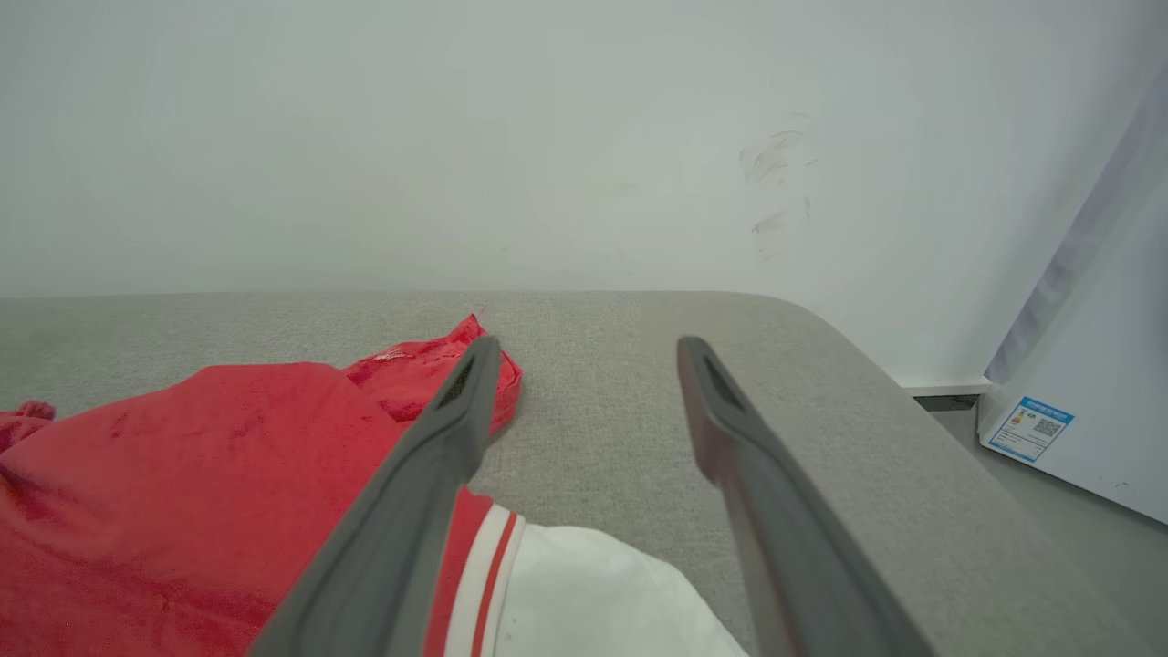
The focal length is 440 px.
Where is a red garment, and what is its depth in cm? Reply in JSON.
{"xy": [180, 491], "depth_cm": 18.9}
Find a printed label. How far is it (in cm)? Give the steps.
Pixel: (1036, 422)
Edge pixels: (1010, 453), (1050, 406)
Size in the image = sqrt((1050 - 1010)**2 + (453 - 406)**2) = 62 px
Actual size ~ 9.9 cm
Distance = focal length * actual size / size in the image = 440 * 9.9 / 62 = 70.3 cm
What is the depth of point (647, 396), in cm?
31.5
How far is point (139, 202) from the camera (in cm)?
53.7
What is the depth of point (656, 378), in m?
0.33
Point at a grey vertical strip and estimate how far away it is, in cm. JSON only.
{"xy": [1068, 270], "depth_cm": 67.5}
